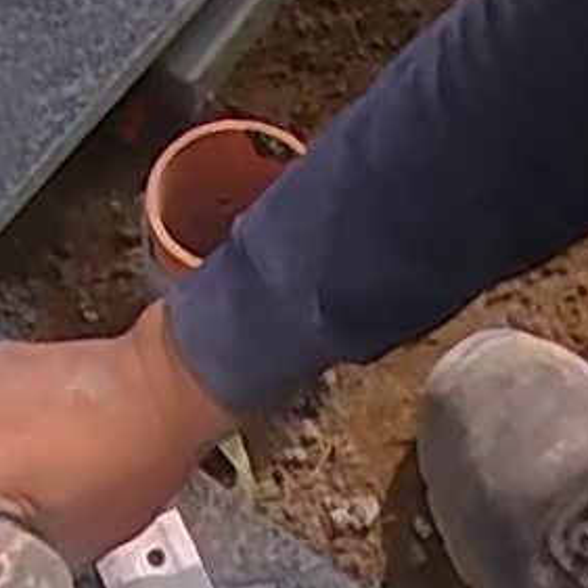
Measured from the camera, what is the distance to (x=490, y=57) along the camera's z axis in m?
0.39

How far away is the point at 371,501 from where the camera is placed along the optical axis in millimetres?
642

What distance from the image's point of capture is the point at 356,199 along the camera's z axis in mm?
415

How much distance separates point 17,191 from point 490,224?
0.27 m

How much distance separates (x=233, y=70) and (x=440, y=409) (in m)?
0.25

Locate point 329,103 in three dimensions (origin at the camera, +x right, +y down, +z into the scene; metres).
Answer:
(0.021, -0.114, 0.750)

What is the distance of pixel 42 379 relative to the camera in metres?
0.46

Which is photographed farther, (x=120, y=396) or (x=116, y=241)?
(x=116, y=241)

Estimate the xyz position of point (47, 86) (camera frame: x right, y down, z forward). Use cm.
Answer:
(-12.1, -10.1, 60.8)

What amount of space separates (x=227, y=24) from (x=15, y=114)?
156 mm

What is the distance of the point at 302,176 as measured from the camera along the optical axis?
43.0 cm

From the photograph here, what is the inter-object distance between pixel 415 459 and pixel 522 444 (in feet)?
0.28

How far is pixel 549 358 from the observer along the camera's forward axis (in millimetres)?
603

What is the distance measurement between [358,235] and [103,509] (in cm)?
13.7

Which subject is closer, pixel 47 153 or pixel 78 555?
pixel 78 555

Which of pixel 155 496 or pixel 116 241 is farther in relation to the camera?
pixel 116 241

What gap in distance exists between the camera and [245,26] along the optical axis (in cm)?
73.2

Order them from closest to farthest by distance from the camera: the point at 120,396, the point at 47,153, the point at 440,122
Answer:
1. the point at 440,122
2. the point at 120,396
3. the point at 47,153

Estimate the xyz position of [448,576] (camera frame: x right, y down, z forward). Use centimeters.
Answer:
(7.5, 13.7, 64.0)

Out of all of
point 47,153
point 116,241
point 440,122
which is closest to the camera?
point 440,122

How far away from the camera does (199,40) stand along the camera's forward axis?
26.94 inches

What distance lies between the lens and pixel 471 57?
394 millimetres
